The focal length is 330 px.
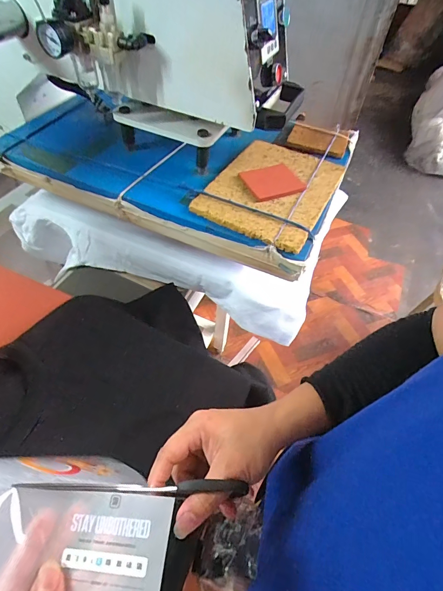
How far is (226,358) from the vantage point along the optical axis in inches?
61.73

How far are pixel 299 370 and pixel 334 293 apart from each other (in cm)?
56.2

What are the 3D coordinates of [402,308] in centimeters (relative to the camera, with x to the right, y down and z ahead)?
(99.1, 7.2, 181.6)

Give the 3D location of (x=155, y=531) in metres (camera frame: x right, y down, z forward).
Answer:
(-0.047, 0.166, 0.234)

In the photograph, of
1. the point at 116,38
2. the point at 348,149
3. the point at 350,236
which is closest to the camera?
the point at 116,38

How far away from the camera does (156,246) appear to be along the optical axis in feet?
2.12

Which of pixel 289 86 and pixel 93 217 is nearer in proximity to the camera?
pixel 289 86

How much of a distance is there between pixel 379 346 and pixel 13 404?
476mm

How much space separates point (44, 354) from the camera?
47.9 cm

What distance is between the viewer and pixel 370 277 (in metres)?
1.97

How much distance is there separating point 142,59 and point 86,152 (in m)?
0.19

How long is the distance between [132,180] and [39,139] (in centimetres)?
22.5

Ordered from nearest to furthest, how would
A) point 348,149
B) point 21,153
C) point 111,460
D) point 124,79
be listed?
point 111,460 → point 124,79 → point 21,153 → point 348,149

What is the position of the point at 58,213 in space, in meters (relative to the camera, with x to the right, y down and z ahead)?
(-0.347, -0.174, 0.704)

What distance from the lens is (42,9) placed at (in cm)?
50.7

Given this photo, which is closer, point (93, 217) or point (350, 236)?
point (93, 217)

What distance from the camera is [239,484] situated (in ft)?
0.93

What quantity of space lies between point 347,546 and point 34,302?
54.6 cm

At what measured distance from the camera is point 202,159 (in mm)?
591

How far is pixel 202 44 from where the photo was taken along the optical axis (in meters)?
0.45

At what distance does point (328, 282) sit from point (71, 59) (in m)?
1.68

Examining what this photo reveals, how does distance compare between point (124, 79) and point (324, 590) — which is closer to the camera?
point (324, 590)

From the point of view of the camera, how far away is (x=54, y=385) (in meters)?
0.47
